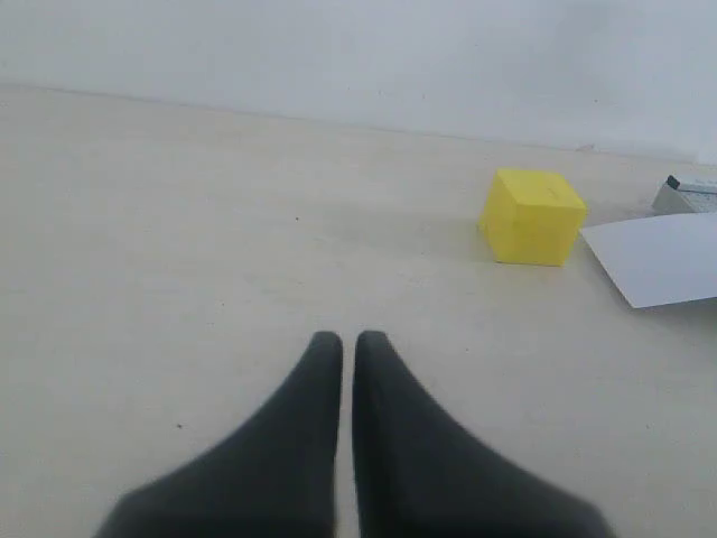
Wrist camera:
Work out how far the spot at pixel (351, 65) is from the camera's viewpoint.

64.9 cm

Which is further into the scene, the spot at pixel (65, 326) or the cube at (532, 216)?

The cube at (532, 216)

Camera distance of the spot at pixel (151, 405)?

31.1 cm

Is the spot at pixel (347, 198) less than 100 cm away from where the picture was taken? Reply YES or NO.

YES

between the spot at pixel (215, 61) and the spot at pixel (466, 396) which is further from camera

The spot at pixel (215, 61)

Where along the depth axis is the spot at pixel (378, 416), counting from the camera?

8.1 cm

